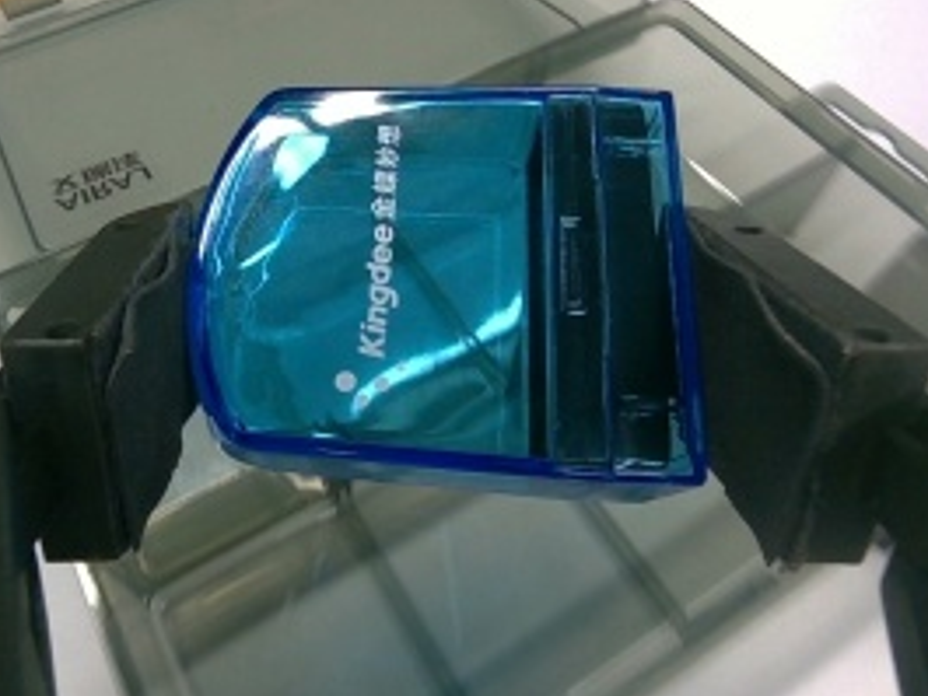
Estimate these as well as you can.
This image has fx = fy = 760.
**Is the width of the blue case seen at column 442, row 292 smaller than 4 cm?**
No

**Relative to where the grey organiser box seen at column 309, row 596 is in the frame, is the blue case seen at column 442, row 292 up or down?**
up

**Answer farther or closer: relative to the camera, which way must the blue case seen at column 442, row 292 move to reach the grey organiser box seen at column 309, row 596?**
farther

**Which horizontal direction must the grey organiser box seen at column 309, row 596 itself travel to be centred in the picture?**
right

